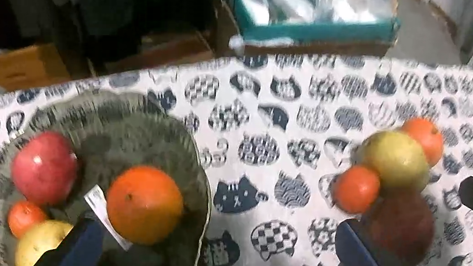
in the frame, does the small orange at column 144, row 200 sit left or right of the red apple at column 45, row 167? Right
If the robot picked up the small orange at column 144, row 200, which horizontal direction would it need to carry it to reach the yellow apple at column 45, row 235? Left
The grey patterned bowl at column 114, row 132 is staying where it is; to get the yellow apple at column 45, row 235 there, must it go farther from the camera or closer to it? Farther
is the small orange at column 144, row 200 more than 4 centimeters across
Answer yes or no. Yes
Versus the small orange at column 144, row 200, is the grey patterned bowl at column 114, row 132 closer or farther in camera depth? Farther
